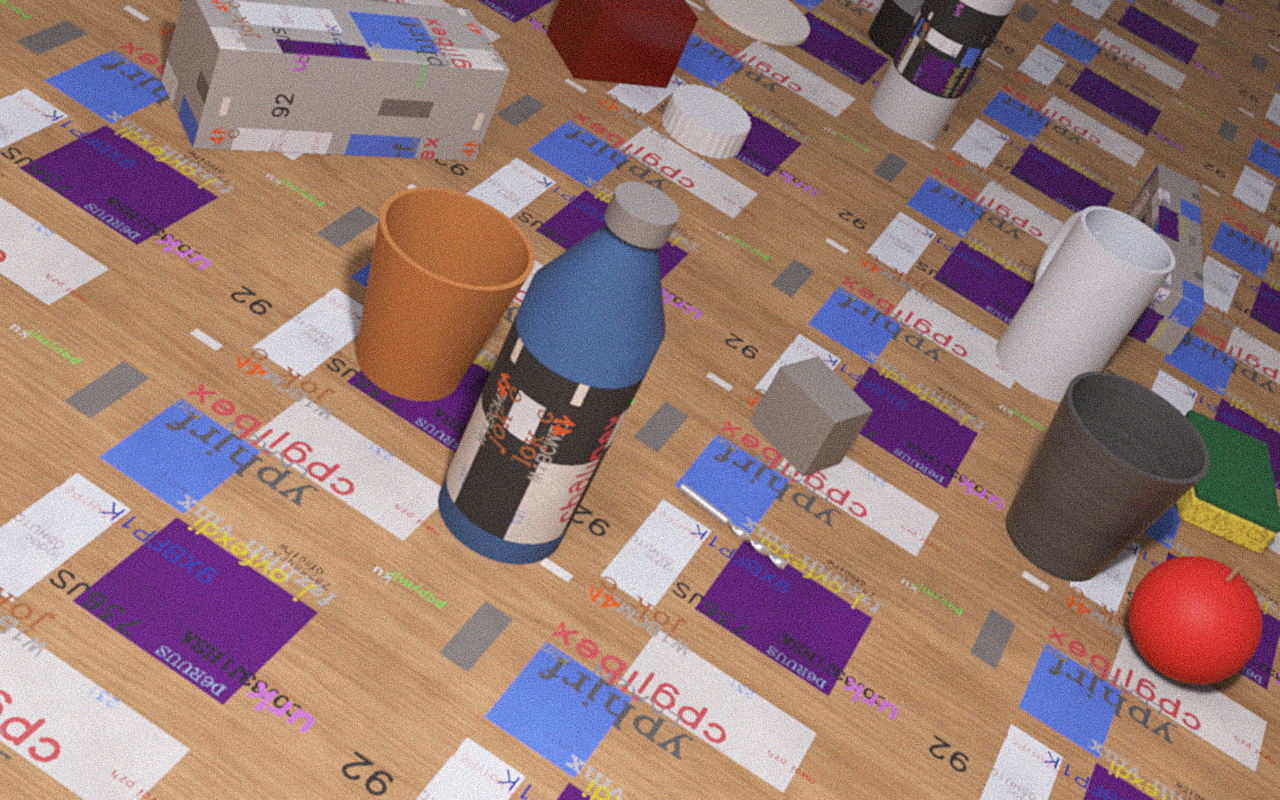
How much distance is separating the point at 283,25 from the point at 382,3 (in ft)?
0.270

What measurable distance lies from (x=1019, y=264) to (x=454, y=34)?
17.94 inches

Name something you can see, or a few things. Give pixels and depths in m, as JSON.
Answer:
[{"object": "bottle", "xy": [561, 385], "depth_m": 0.802}, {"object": "box", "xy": [1181, 231], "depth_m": 1.335}]

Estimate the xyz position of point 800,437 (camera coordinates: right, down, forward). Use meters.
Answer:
(0.090, 0.021, 1.007)

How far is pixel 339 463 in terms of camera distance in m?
0.878

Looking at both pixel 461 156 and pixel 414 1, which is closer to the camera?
pixel 461 156

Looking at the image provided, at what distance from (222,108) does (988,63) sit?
77.2 centimetres

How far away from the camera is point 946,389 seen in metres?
1.138

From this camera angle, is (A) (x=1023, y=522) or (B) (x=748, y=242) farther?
(B) (x=748, y=242)

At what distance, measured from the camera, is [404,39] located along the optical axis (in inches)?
41.97

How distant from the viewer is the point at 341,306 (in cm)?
97.0

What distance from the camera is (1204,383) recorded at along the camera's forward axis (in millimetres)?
1273

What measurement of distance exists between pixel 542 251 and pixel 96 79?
27.6 cm

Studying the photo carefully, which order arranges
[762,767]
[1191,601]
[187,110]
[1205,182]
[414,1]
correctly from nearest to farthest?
[762,767] → [1191,601] → [187,110] → [414,1] → [1205,182]

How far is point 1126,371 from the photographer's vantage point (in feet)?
4.078

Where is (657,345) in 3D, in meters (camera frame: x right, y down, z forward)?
(0.008, -0.024, 0.808)

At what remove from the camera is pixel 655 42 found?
126.1 cm

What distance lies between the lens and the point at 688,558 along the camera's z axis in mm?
924
